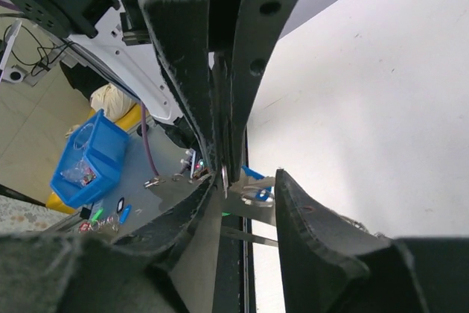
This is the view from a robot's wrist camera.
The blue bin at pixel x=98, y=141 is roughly 0.242 m across.
